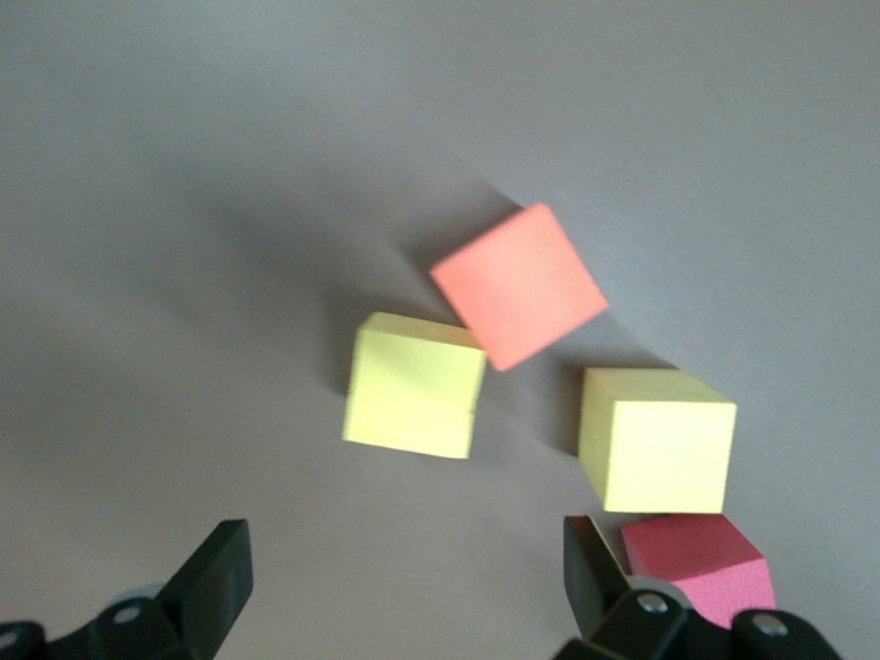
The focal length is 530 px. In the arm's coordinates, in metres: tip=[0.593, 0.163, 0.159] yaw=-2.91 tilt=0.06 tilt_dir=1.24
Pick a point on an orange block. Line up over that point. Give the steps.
Orange block: at (517, 285)
Where the gripper would land: (426, 415)
Offset right in the picture ~ 0.044 m
Offset up in the picture ~ 0.066 m
Picture right, in the arm's axes = (cos(yaw), sin(yaw)) = (cos(-2.91), sin(-2.91)) = (-0.973, -0.230)
Picture up, in the arm's axes = (-sin(yaw), cos(yaw)) = (0.230, -0.973)
Move = offset right * picture right + offset up * picture up = 0.044 * (-0.973, -0.230) + 0.066 * (0.230, -0.973) = (-0.028, -0.074) m
Target = tip + move = (0.593, 0.163) + (-0.028, -0.074) = (0.565, 0.089) m
Distance to move = sqrt((-0.028)**2 + (-0.074)**2) = 0.079 m
Lined up before the move (within 0.02 m)? 0.079 >= 0.02, so no
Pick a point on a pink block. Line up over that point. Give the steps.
Pink block: at (697, 553)
Where the gripper would land: (426, 415)
Offset right in the picture ~ 0.152 m
Offset up in the picture ~ -0.089 m
Picture right, in the arm's axes = (cos(yaw), sin(yaw)) = (cos(-2.91), sin(-2.91)) = (-0.973, -0.230)
Picture up, in the arm's axes = (-sin(yaw), cos(yaw)) = (0.230, -0.973)
Move = offset right * picture right + offset up * picture up = 0.152 * (-0.973, -0.230) + (-0.089) * (0.230, -0.973) = (-0.168, 0.052) m
Target = tip + move = (0.593, 0.163) + (-0.168, 0.052) = (0.425, 0.215) m
Distance to move = sqrt((-0.168)**2 + 0.052**2) = 0.176 m
Lined up before the move (within 0.02 m)? 0.176 >= 0.02, so no
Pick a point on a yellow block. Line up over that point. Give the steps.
Yellow block: at (417, 370)
Where the gripper would land: (426, 415)
Offset right in the picture ~ -0.005 m
Offset up in the picture ~ 0.023 m
Picture right, in the arm's axes = (cos(yaw), sin(yaw)) = (cos(-2.91), sin(-2.91)) = (-0.973, -0.230)
Picture up, in the arm's axes = (-sin(yaw), cos(yaw)) = (0.230, -0.973)
Move = offset right * picture right + offset up * picture up = -0.005 * (-0.973, -0.230) + 0.023 * (0.230, -0.973) = (0.010, -0.021) m
Target = tip + move = (0.593, 0.163) + (0.010, -0.021) = (0.603, 0.142) m
Distance to move = sqrt(0.010**2 + (-0.021)**2) = 0.023 m
Lined up before the move (within 0.02 m)? 0.023 >= 0.02, so no
